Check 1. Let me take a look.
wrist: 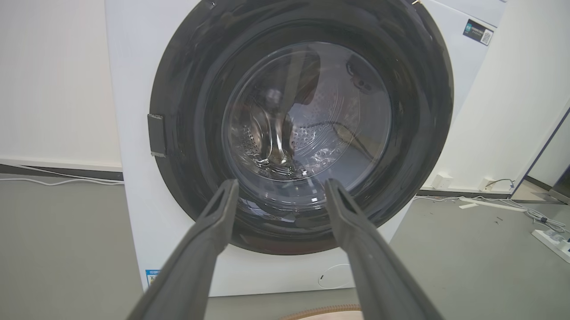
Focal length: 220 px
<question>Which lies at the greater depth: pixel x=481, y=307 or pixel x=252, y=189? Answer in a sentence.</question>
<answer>My answer is pixel x=481, y=307.</answer>
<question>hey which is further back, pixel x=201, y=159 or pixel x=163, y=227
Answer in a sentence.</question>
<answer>I think pixel x=163, y=227.</answer>
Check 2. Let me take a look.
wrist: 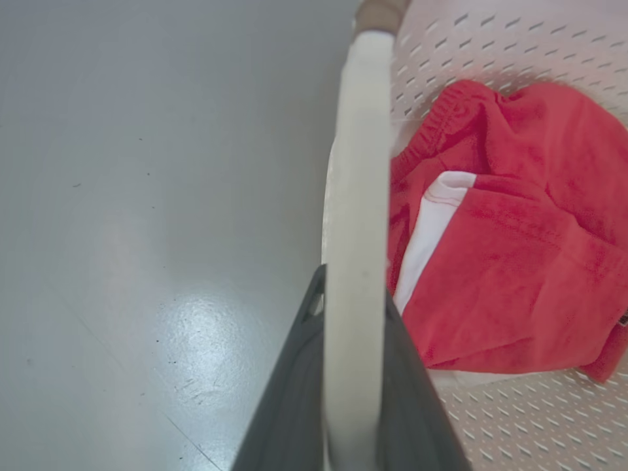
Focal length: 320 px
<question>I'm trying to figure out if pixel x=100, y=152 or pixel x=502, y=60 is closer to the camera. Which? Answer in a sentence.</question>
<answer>The nearer one is pixel x=502, y=60.</answer>
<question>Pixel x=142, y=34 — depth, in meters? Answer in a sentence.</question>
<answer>I'd estimate 0.197 m.</answer>
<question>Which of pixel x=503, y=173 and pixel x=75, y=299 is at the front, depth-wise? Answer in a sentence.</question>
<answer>Pixel x=503, y=173 is the nearer one.</answer>
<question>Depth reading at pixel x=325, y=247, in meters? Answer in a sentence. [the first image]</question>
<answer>It's 0.457 m away.</answer>
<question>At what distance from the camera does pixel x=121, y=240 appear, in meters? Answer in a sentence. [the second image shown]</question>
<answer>Its depth is about 0.203 m.</answer>
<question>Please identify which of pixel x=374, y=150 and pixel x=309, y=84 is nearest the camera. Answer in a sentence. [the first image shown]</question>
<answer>Pixel x=309, y=84 is nearer.</answer>
